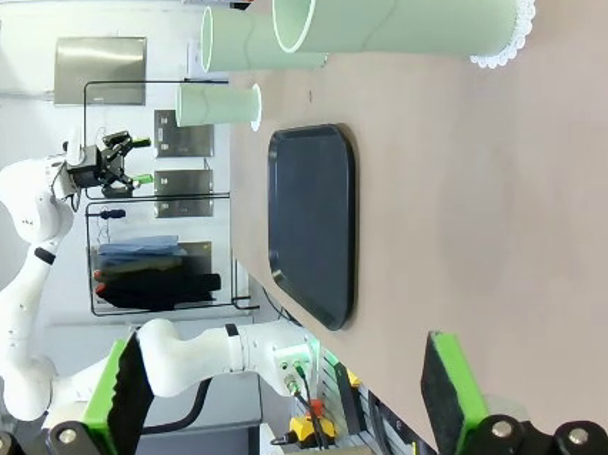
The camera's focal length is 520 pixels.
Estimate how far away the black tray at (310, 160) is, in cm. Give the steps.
Actual size ≈ 26.2 cm
Opposite edges: (311, 127), (311, 314)
Size in pixels = 314 - 127 = 187 px
Distance = focal length × actual size / size in pixels = 520 × 26.2 / 187 = 72.9 cm
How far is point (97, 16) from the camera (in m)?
4.187
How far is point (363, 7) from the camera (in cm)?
28.6
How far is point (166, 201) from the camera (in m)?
4.412
